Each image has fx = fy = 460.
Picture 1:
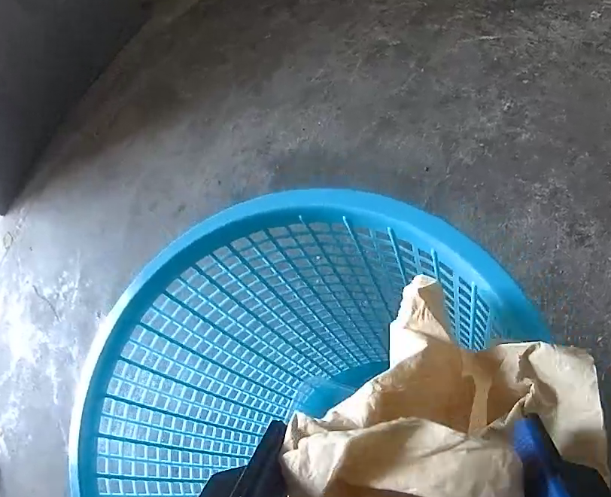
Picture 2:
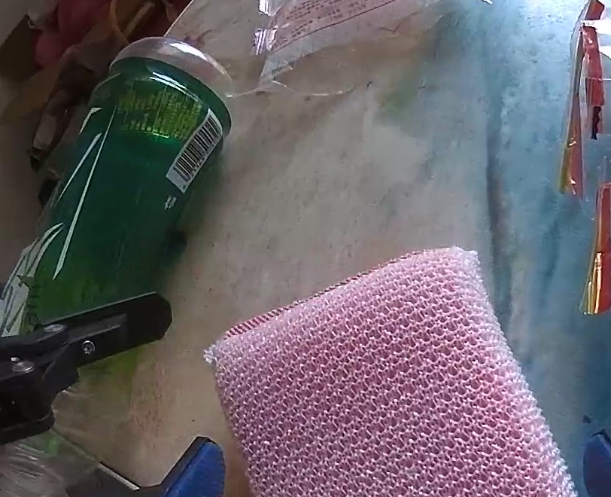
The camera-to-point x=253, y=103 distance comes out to 9.4 inches.
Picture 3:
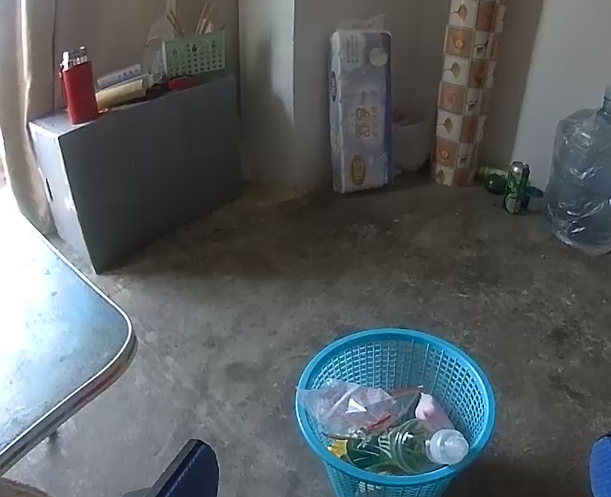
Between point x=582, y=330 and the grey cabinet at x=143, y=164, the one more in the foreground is point x=582, y=330.
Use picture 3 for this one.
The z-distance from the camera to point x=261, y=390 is 33.1 inches.
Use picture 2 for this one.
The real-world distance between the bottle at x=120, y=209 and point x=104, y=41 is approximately 38.8 inches.
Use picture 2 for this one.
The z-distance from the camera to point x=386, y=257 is 6.3 inches.
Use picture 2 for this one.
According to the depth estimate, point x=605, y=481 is 2.9 inches from the camera.
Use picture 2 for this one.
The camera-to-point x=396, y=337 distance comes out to 4.3 inches.
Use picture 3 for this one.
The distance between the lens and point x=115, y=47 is 49.1 inches.
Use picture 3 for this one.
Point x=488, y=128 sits 60.6 inches from the camera.
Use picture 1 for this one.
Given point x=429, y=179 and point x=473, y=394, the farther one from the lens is point x=429, y=179.
